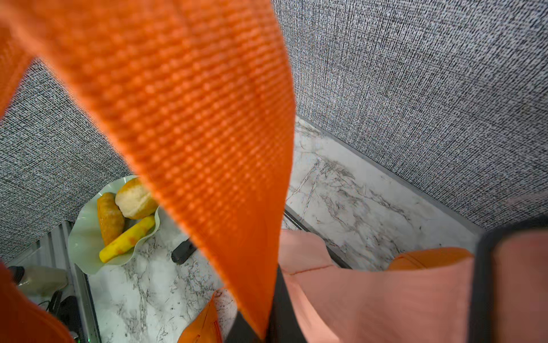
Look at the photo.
The distance from the camera to the spot at x=292, y=54 comes out to 54.5 centimeters.
The spot at x=114, y=242 lies at roughly 43.1 centimeters from the camera.
From the lens, the spot at x=414, y=213 is about 44.2 centimeters away.
Seen from the camera, of the spot at x=331, y=201 and the spot at x=261, y=329 the further one is the spot at x=331, y=201.
The vector from the spot at x=414, y=213 to the spot at x=261, y=329 has a length of 51.5 centimeters.
From the lens, the spot at x=360, y=105 is about 46.7 centimeters away.
The distance between the lens and the spot at x=376, y=156 is 51.2 centimeters.
